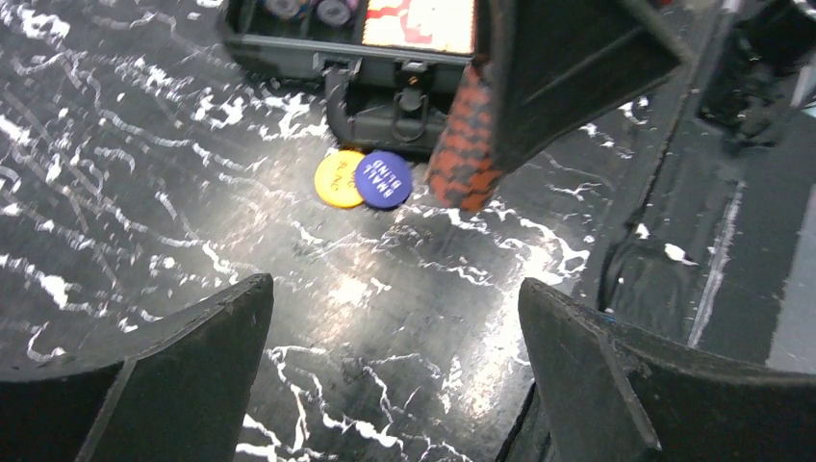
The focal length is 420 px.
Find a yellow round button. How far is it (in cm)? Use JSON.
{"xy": [335, 187], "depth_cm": 33.5}
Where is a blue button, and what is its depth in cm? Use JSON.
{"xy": [383, 180], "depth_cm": 33.4}
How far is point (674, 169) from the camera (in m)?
0.354
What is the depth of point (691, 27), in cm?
39.6
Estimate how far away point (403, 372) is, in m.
0.299
